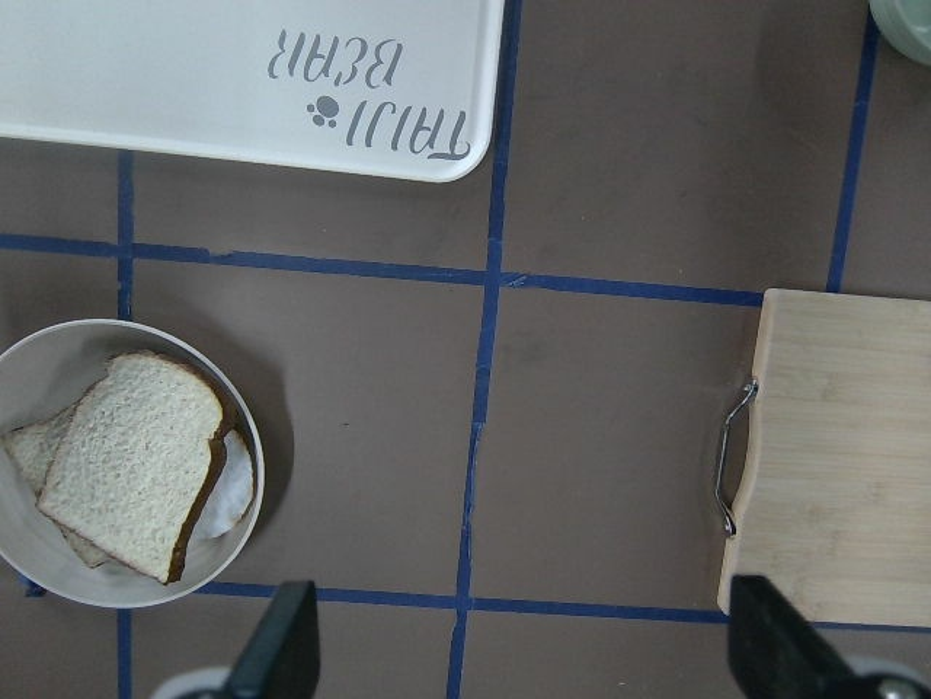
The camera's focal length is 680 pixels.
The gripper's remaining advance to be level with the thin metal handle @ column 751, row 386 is thirty-one centimetres.
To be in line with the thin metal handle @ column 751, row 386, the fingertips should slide eighteen centimetres to the right.
